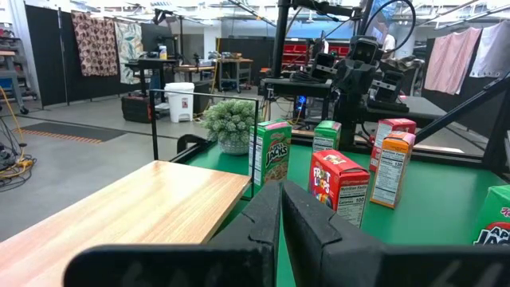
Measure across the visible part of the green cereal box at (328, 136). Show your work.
Real size ≈ 4.7 cm
Endpoints: (314, 135), (339, 138)
Apparent size = √((339 − 314)² + (138 − 135)²) = 25 px
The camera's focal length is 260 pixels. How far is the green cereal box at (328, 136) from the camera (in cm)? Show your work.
Distance from the camera = focal length × real size ÷ apparent size = 260 × 4.7 ÷ 25 = 48.9 cm
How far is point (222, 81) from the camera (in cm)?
541.3
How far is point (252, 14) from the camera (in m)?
5.081
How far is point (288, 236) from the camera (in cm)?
9.2
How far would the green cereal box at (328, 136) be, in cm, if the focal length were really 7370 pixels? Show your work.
Distance from the camera = focal length × real size ÷ apparent size = 7370 × 4.7 ÷ 25 = 1385.6 cm
